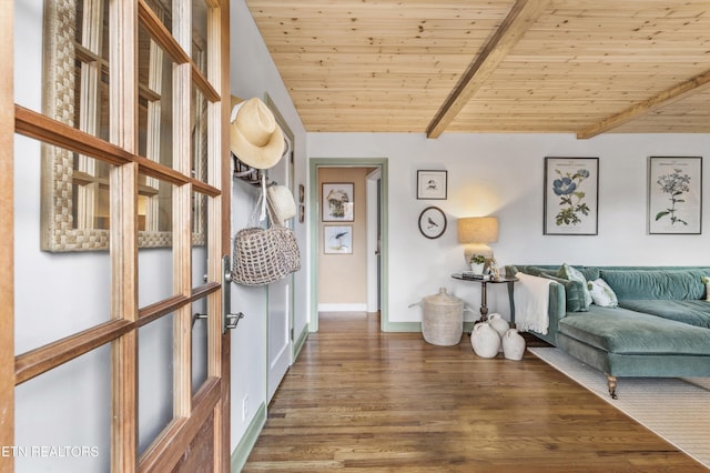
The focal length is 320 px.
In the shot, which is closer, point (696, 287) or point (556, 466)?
point (556, 466)

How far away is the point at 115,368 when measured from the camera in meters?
0.57

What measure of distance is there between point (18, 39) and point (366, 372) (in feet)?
9.09

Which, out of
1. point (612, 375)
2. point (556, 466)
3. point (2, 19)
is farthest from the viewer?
point (612, 375)

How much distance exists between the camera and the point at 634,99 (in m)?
3.06

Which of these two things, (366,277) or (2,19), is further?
(366,277)

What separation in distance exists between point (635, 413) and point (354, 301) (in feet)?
11.2

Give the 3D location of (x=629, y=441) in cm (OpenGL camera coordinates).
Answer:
(161, -120, -186)

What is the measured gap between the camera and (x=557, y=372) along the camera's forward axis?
273 centimetres

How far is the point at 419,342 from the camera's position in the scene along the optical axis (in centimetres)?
353

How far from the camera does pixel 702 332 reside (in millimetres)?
2338

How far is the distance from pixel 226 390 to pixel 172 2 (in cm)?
112

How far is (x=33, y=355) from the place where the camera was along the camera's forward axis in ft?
1.35

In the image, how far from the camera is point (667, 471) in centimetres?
163

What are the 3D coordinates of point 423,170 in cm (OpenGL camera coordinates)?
(86, 83, -398)

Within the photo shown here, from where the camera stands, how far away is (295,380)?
260cm

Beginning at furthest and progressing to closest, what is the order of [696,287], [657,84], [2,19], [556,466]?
[696,287] → [657,84] → [556,466] → [2,19]

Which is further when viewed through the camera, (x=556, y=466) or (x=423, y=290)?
(x=423, y=290)

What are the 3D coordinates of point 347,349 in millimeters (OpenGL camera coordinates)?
(-76, -1180, -3311)

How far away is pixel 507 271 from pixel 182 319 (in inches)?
144

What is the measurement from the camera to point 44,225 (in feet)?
1.86

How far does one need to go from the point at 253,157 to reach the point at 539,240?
3.85 m

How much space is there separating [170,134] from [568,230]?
446 cm
